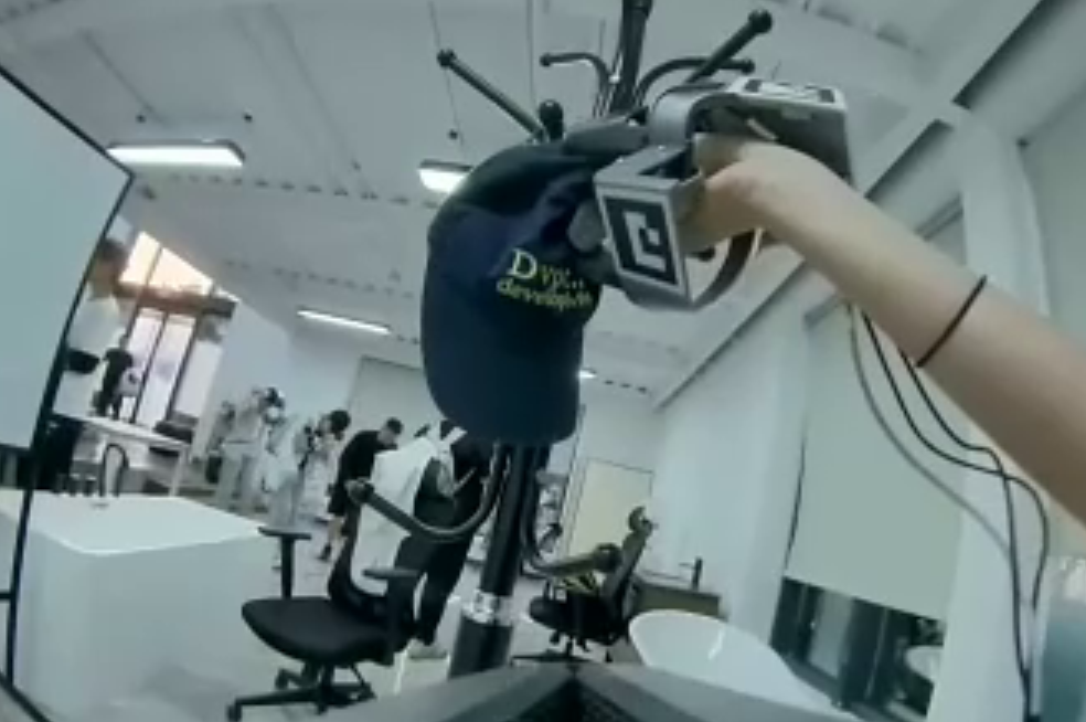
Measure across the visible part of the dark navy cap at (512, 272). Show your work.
True span ≈ 21.6 cm
Endpoints: (486, 437), (534, 143)
Span in the image = sqrt((534 - 486)^2 + (437 - 143)^2) = 298 px
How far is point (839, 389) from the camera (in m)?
2.666
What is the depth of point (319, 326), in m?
4.622
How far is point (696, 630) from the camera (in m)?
2.244
